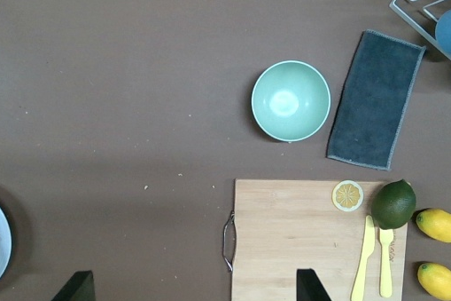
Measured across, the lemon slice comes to 5.8cm.
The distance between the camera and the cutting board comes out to 63.0cm.
